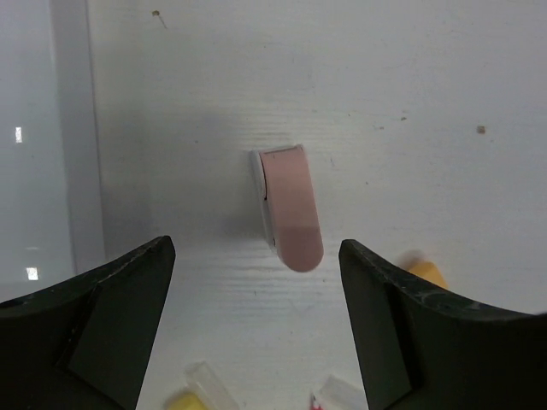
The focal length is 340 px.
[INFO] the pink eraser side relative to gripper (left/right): right
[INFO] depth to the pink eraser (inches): 7
